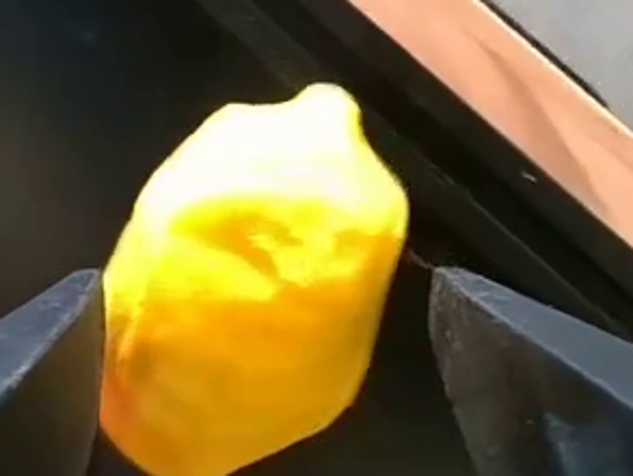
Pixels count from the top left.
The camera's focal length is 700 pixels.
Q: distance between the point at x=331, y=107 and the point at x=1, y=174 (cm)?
approx 7.6 centimeters
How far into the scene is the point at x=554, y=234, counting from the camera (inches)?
About 5.6 inches from the camera.
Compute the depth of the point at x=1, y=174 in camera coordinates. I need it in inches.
About 5.8 inches from the camera.
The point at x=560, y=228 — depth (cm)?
Around 14.2 centimeters.
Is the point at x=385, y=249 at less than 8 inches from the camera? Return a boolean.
True
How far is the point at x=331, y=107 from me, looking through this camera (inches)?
The depth is 5.1 inches.
